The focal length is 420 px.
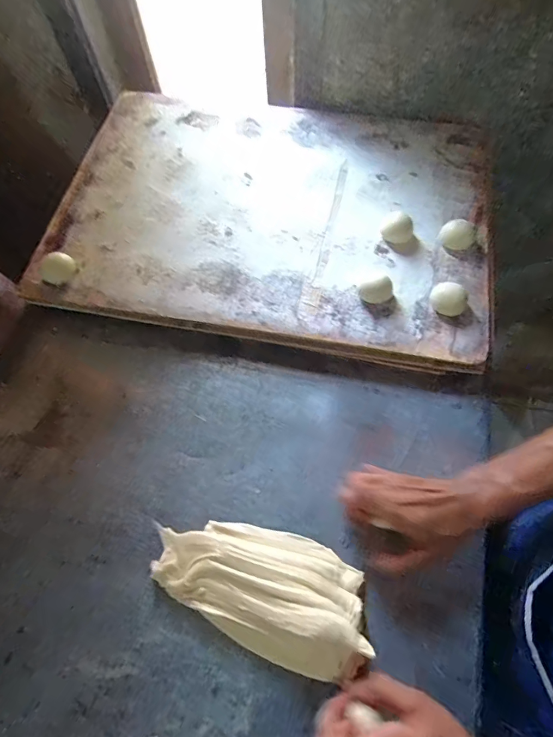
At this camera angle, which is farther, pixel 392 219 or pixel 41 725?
pixel 392 219

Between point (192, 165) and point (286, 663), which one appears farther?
point (192, 165)

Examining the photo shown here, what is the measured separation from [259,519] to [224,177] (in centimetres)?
48.8

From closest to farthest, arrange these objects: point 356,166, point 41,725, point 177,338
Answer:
point 41,725, point 177,338, point 356,166

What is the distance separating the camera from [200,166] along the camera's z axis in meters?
0.647

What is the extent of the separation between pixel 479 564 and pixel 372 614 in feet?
0.399

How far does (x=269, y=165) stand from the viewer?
631 mm

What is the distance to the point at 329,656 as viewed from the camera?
375mm

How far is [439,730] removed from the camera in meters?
0.334

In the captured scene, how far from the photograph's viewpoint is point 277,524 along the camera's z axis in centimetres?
45.1

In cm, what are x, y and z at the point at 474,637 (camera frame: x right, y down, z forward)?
(19.1, 25.9, 40.0)

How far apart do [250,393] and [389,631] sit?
289 mm

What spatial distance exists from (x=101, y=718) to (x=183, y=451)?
25.1cm

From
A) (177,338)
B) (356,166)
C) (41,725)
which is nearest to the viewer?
(41,725)

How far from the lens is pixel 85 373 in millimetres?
547

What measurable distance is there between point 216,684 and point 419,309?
0.454 meters

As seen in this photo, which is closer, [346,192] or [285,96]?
[346,192]

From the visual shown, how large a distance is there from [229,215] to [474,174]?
371 mm

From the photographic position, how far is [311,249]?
56.4 cm

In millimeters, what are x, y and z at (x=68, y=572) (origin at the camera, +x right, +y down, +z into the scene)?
(-220, 216, 447)

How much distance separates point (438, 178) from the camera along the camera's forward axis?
0.612 m

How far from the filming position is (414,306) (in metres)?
0.519

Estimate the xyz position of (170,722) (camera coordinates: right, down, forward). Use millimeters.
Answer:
(-95, 319, 380)
